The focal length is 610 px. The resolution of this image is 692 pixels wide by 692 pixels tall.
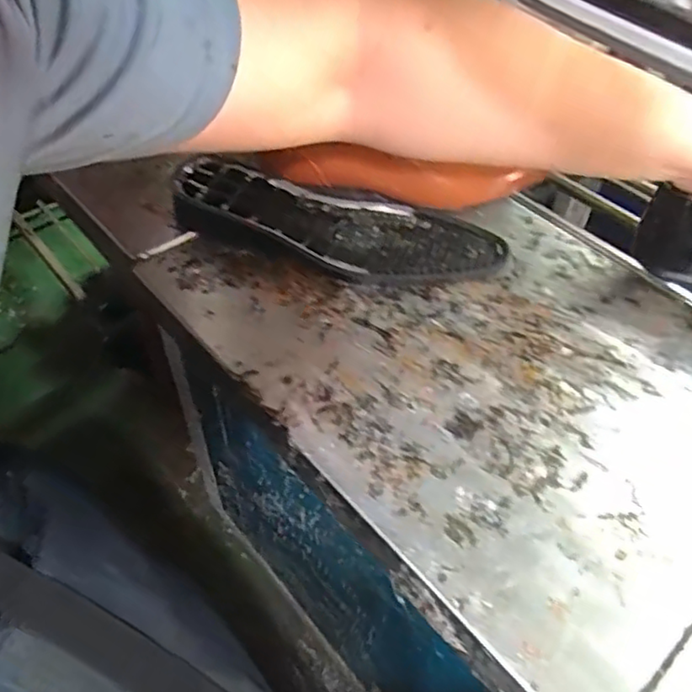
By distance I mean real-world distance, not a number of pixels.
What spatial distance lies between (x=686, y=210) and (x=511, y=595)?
292mm

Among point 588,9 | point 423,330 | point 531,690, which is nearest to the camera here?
point 588,9

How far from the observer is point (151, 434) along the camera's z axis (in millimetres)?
1168

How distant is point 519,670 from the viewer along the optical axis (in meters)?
0.298

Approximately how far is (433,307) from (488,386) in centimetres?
7.9

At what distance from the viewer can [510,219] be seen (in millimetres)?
533

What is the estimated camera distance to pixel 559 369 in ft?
1.364

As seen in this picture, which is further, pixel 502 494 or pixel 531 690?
pixel 502 494

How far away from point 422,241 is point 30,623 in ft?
1.264

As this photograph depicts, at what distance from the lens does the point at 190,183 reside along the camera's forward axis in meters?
0.497

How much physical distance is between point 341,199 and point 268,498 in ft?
1.307

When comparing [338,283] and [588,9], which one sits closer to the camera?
[588,9]

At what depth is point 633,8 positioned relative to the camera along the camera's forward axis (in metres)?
0.171

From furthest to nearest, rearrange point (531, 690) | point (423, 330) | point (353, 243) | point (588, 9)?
point (353, 243), point (423, 330), point (531, 690), point (588, 9)

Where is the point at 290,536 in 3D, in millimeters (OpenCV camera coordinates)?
(-70, 238, 764)

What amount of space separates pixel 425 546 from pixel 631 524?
118 millimetres

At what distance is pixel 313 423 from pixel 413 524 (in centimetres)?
8.9

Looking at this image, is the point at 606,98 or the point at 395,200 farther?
the point at 395,200

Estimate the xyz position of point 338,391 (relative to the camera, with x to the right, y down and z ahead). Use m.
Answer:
(-0.005, 0.030, 0.400)

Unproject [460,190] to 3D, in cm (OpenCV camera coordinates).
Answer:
(9.9, -13.4, 52.9)

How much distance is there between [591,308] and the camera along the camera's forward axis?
460mm

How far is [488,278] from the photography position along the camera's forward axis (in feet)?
1.548

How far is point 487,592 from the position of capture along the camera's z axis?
1.044 ft
